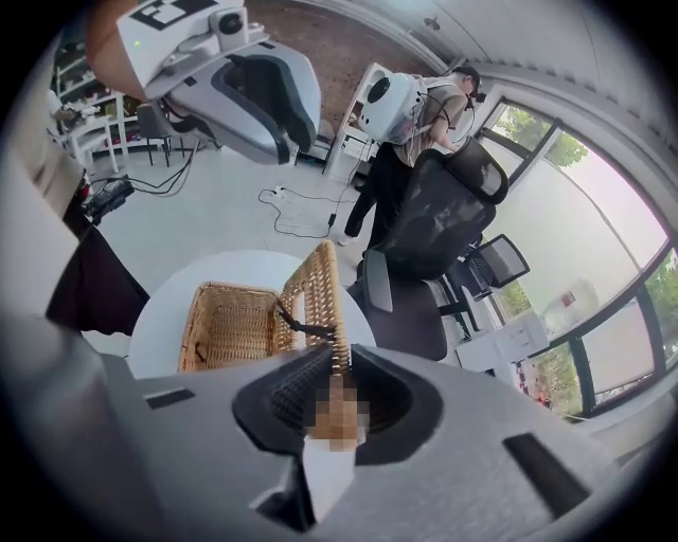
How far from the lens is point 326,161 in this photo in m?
2.745

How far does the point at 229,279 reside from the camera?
31.5 cm

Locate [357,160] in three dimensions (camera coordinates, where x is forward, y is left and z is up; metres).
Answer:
(2.380, -0.277, 1.754)

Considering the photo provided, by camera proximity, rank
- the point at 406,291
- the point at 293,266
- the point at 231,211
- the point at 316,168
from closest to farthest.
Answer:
the point at 293,266 < the point at 406,291 < the point at 231,211 < the point at 316,168

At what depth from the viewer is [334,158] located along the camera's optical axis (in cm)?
238.2

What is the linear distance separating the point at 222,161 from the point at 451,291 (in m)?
3.769

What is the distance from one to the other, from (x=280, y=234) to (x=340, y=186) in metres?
1.651

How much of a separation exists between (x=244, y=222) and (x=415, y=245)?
1428 millimetres

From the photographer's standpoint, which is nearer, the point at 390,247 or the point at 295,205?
the point at 390,247

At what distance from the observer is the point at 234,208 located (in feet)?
4.557

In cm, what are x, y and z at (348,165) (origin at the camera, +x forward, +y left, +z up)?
(246.4, -12.0, 170.0)

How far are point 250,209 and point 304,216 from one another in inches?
22.71

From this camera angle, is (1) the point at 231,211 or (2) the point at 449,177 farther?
(1) the point at 231,211

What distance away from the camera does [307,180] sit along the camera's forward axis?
2279 mm

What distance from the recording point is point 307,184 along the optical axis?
218.5 cm

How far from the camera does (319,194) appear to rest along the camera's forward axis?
6.985 ft

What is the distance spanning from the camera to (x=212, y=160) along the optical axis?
179.1 centimetres
